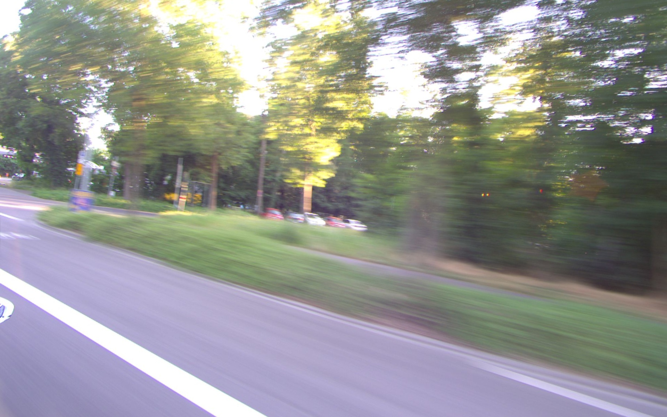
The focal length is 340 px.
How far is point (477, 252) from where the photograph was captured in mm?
12722

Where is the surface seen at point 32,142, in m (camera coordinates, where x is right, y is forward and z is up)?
(-29.82, 33.84, 7.10)

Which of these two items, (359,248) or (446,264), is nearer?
(446,264)

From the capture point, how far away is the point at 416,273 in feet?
19.1

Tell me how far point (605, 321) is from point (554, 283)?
8035 millimetres

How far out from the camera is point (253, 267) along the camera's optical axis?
6.85m

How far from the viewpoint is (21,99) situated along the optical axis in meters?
31.4

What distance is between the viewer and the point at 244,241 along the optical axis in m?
8.04

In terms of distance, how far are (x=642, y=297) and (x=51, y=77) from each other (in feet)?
58.5

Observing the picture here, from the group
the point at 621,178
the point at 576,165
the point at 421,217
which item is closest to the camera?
the point at 421,217

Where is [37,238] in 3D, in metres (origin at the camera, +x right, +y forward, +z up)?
(-7.75, 8.94, -0.52)

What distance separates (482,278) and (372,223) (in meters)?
9.66

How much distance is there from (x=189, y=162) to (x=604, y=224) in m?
38.0

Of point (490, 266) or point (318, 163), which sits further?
point (318, 163)

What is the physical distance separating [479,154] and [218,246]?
9.29 m

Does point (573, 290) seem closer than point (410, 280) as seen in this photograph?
No

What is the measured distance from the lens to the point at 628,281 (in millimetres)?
12506

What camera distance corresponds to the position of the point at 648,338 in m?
4.67

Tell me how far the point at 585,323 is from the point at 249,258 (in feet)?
19.1

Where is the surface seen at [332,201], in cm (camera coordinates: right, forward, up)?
(-37, 4566, 205)

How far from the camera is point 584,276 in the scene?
1300 cm

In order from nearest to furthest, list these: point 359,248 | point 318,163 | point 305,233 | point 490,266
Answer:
point 490,266 < point 359,248 < point 305,233 < point 318,163

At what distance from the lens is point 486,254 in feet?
41.8
